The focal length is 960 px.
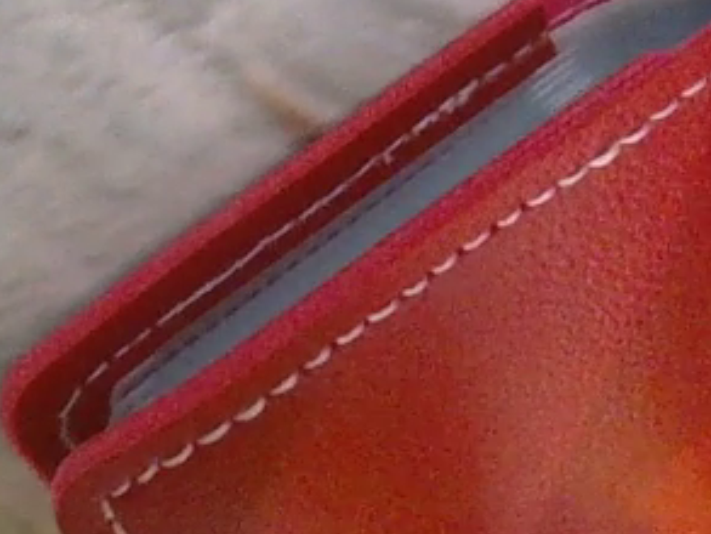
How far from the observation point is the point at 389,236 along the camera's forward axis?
0.238 ft

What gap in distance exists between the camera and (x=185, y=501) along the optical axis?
0.071m

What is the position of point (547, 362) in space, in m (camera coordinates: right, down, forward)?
(0.016, 0.008, 0.081)

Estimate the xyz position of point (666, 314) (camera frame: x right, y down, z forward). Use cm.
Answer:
(2.7, 0.4, 8.5)

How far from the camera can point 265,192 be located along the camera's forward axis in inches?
3.07

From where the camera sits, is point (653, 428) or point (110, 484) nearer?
point (110, 484)

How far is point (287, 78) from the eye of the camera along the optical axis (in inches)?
3.08

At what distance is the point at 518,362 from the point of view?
0.261 ft

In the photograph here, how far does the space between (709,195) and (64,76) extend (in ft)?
0.173

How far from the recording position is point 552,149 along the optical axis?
0.239ft

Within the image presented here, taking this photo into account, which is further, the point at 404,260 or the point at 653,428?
the point at 653,428

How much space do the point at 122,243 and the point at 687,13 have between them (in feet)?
0.172

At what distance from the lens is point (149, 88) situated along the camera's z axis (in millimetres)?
72

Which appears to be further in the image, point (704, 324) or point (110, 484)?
point (704, 324)

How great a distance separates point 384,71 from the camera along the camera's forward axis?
83mm

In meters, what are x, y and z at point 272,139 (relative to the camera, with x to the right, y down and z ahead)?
(-0.007, -0.010, 0.080)

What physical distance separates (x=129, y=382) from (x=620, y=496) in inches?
1.92

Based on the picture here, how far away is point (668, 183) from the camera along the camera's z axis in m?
0.079

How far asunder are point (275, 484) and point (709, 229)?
43 millimetres

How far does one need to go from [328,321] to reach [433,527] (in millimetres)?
25

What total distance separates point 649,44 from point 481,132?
0.053ft
